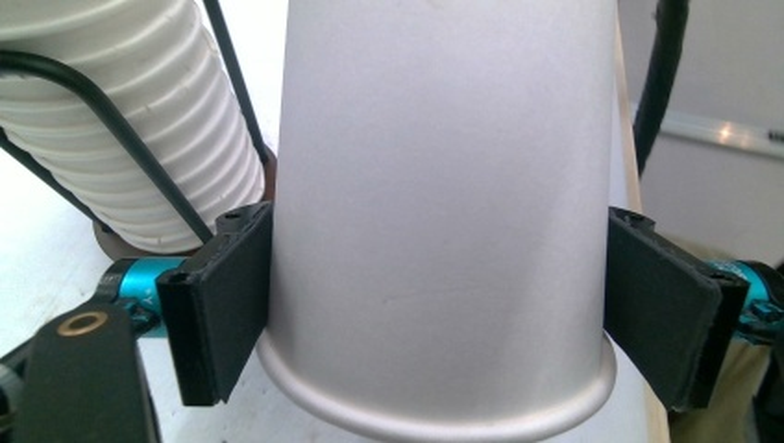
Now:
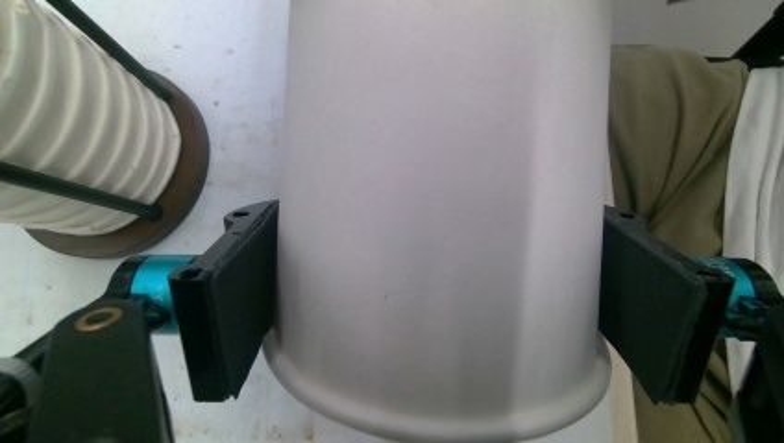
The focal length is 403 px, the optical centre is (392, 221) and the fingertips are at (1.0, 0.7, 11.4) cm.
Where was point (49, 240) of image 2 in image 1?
[110, 247]
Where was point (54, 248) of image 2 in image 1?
[111, 255]
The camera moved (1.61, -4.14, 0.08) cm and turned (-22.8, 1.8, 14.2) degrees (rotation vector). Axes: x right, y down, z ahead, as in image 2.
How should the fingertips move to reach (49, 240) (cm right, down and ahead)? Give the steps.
Match in image 1: (110, 247)
Lens distortion: small
With the camera's turn undone = (110, 247) rotated by (22.8, -1.8, -14.2) degrees = (80, 158)
Shift in y = 158 − 240 = -82 px
Pixels from centre = 158 − 221 = -63 px
Depth = (focal length × move down − pixels from centre × move ahead) ÷ shift = (403 × (-4.14) − (-63) × 0.08) ÷ (-82) = (-1668.42 − (-5.04)) ÷ (-82) = -1663.38 ÷ (-82) = 20.3 cm
Right of the camera ≈ -17.5 cm
Down from the camera ≈ 1.0 cm
From the fingertips = (right, down, depth) − fingertips = (-17.5, 1.0, 20.3) − (1.0, 0.7, 11.4) = (-18.5, 0.3, 8.9) cm
Would closing now pinch that exact spot? no
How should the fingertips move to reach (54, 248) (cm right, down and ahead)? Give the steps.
Match in image 1: (111, 255)
Lens distortion: small
With the camera's turn undone = (111, 255) rotated by (22.8, -1.8, -14.2) degrees = (86, 165)
Shift in y = 165 − 248 = -83 px
Pixels from centre = 165 − 221 = -56 px
Depth = (focal length × move down − pixels from centre × move ahead) ÷ shift = (403 × (-4.14) − (-56) × 0.08) ÷ (-83) = (-1668.42 − (-4.48)) ÷ (-83) = -1663.94 ÷ (-83) = 20.0 cm
Right of the camera ≈ -17.0 cm
Down from the camera ≈ 1.4 cm
From the fingertips = (right, down, depth) − fingertips = (-17.0, 1.4, 20.0) − (1.0, 0.7, 11.4) = (-18.0, 0.7, 8.6) cm
Would closing now pinch that exact spot? no
